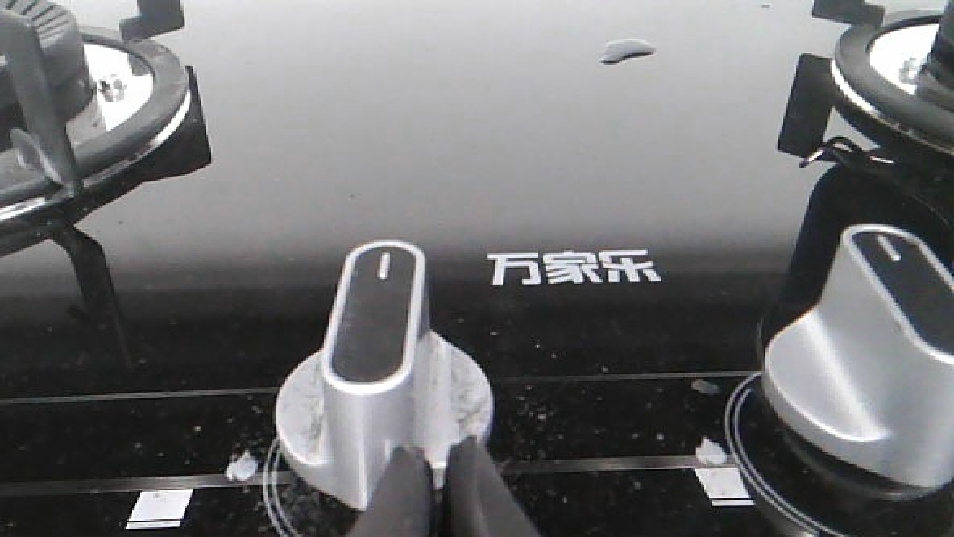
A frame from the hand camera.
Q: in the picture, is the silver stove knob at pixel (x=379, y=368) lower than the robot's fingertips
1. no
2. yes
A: 1
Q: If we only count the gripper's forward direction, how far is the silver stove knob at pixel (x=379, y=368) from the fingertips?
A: 2.0 cm.
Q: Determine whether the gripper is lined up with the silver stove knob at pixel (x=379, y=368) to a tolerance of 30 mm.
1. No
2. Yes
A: 2
